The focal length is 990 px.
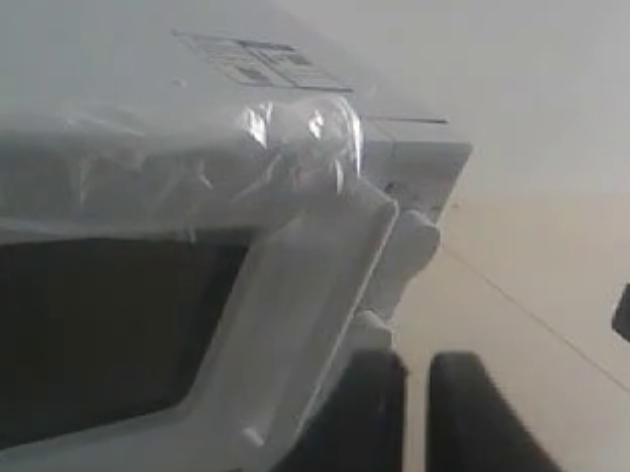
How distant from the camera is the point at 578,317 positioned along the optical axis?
3.567 feet

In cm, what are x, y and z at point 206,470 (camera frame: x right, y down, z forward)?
(-6.5, 14.5, 63.6)

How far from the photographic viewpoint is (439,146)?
581 millimetres

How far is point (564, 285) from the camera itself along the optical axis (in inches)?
45.52

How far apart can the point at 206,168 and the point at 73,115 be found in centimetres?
7.1

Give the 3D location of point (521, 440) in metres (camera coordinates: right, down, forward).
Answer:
(0.019, 0.019, 0.091)

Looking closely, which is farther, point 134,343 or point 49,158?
point 134,343

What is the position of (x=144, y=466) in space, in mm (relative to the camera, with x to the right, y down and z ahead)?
(-95, 131, 590)

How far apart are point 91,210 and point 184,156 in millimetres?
46

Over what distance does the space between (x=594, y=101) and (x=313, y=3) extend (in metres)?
0.564

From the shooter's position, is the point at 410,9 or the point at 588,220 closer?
the point at 410,9

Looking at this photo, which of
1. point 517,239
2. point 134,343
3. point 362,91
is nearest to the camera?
point 134,343

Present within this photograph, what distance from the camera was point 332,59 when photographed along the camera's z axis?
622mm

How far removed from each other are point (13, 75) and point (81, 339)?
0.449ft

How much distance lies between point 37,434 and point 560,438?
1.598 ft

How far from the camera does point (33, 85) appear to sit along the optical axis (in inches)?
16.61

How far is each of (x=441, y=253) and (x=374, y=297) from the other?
1.641 ft

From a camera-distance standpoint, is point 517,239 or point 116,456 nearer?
point 116,456

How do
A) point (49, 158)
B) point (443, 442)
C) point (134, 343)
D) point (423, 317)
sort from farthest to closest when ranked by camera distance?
point (423, 317) → point (134, 343) → point (49, 158) → point (443, 442)

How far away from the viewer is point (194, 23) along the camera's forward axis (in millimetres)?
589

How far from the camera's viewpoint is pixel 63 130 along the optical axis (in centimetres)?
40.6

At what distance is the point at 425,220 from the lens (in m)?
0.596

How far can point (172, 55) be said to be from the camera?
52.2cm
